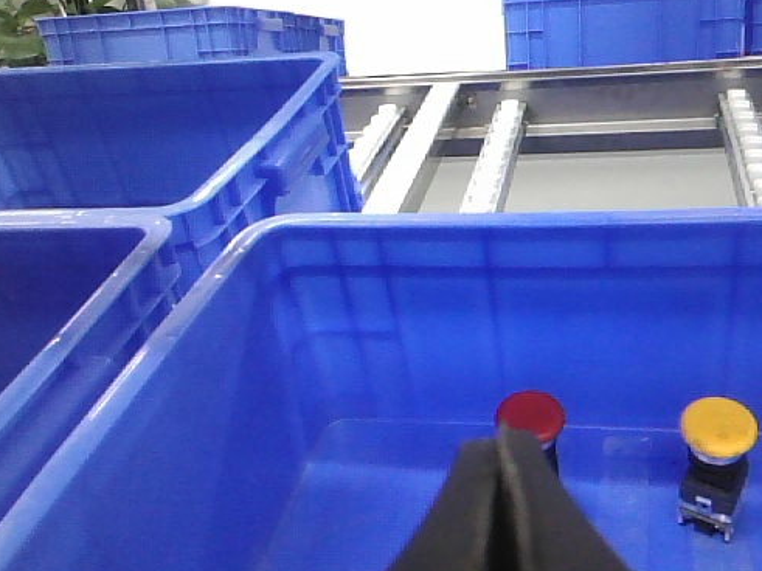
- Looking at the picture, what's the actual width of the orange-yellow round-capped button at (x=717, y=425), in cm? Roughly is fine. Answer in JSON.
- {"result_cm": 4}
- In this image, which is closer: the deep blue plastic crate at (x=660, y=16) or the glossy red round-capped button at (x=536, y=411)? Answer in JSON.
- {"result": "glossy red round-capped button"}
- How distant is the deep blue plastic crate at (x=660, y=16) from the orange-yellow round-capped button at (x=717, y=425), in cm? Roughly is fine. Answer in JSON.
- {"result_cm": 115}
